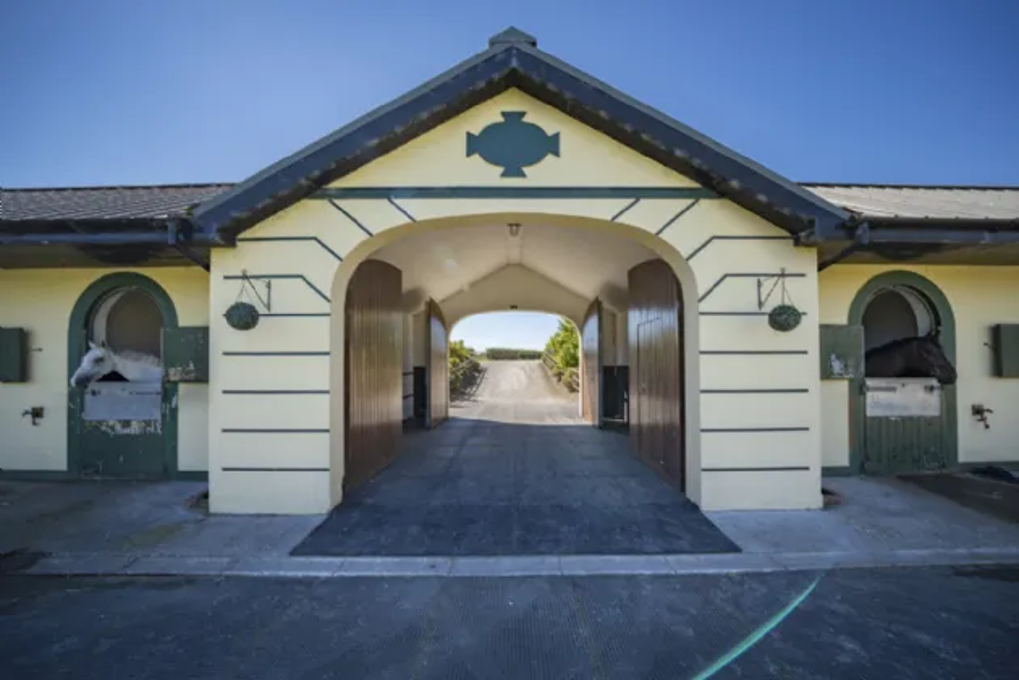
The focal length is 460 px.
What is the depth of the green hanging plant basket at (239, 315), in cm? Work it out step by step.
Edges: (223, 315), (260, 315)
Real size ≈ 39.5 cm
Size in pixels = 260 - 223 = 37 px
Distance = focal length × real size / size in pixels = 460 × 39.5 / 37 = 491.1 cm
